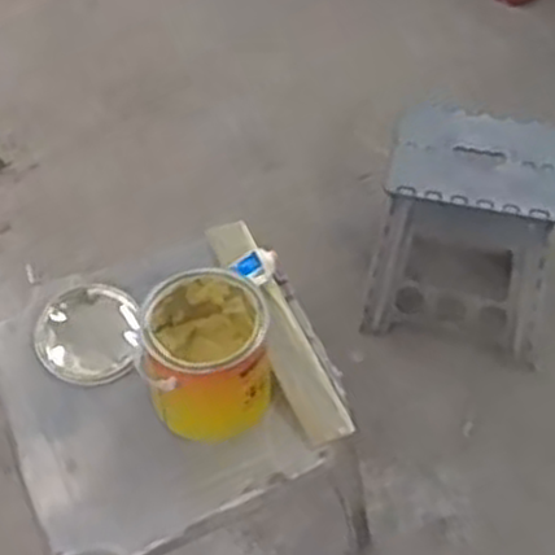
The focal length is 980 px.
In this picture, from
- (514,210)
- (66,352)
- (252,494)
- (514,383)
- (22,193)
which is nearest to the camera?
(252,494)

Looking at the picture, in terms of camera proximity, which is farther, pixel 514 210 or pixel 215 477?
pixel 514 210

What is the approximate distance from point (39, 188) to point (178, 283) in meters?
0.965

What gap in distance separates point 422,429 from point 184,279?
2.481 ft

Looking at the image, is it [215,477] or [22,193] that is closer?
[215,477]

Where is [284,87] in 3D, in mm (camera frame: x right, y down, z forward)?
(16, -436, 2230)

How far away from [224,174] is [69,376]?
0.984 meters

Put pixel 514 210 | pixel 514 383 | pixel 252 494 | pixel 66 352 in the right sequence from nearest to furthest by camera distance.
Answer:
1. pixel 252 494
2. pixel 66 352
3. pixel 514 210
4. pixel 514 383

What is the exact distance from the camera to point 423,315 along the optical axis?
1.847 meters

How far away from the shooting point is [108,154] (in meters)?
2.373

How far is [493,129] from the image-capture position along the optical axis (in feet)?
5.497

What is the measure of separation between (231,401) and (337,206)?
98.0 centimetres

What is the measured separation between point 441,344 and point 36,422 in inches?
31.66

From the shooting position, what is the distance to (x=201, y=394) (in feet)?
4.294

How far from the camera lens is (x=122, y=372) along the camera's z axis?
1.379m

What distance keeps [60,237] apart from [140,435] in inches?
33.36

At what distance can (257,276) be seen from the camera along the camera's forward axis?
4.652 feet

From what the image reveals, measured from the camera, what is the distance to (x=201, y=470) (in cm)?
127.4

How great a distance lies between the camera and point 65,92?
2.326m

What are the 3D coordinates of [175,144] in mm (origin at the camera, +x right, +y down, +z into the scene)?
(-240, -314, 2303)

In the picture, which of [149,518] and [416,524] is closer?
[149,518]

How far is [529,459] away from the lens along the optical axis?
70.10 inches

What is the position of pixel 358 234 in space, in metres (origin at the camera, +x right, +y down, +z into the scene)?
(0.179, -0.097, 2.179)
